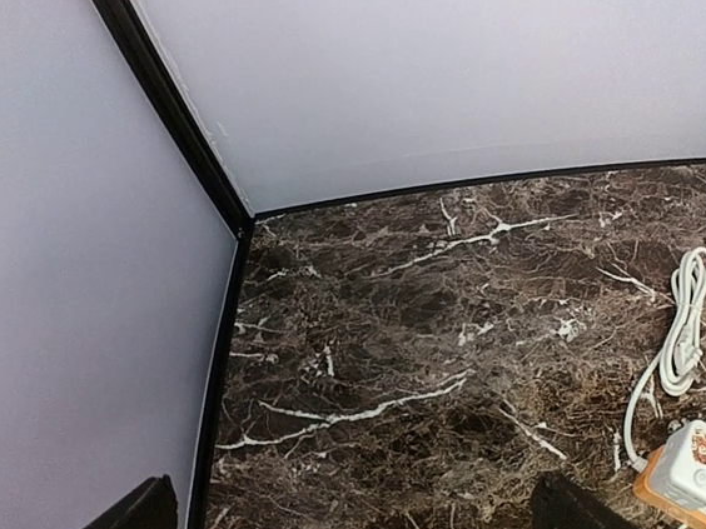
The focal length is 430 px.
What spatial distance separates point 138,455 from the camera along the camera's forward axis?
369 mm

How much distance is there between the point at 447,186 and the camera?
2.022 ft

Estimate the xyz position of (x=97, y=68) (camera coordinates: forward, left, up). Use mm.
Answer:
(391, 287, 224)

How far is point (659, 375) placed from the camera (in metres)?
0.359

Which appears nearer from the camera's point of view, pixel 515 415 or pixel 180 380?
pixel 515 415

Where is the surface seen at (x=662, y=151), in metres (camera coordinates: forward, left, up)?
(0.539, -0.486, 0.181)

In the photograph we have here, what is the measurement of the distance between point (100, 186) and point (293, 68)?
269mm

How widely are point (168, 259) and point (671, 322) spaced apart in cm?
59.9

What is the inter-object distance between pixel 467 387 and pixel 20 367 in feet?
1.353

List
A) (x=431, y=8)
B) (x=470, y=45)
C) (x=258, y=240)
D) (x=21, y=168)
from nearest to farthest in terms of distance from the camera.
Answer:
(x=21, y=168), (x=431, y=8), (x=470, y=45), (x=258, y=240)

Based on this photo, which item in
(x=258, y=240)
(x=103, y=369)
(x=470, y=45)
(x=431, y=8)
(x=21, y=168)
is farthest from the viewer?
(x=258, y=240)

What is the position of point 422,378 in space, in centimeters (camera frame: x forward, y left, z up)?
(43.3, -7.3, -11.8)

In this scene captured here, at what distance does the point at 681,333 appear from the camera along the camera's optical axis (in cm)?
35.2

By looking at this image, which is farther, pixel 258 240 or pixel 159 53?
pixel 258 240

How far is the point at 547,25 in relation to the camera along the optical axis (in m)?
0.425

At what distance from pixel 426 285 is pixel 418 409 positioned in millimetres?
153

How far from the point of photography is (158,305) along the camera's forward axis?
46.0 centimetres

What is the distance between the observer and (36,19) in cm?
29.5

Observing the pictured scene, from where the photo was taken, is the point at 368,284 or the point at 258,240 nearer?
the point at 368,284

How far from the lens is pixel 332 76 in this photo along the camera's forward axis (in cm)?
50.2

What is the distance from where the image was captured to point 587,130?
1.745 feet

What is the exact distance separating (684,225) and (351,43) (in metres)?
0.491

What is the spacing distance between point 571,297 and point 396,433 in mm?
247
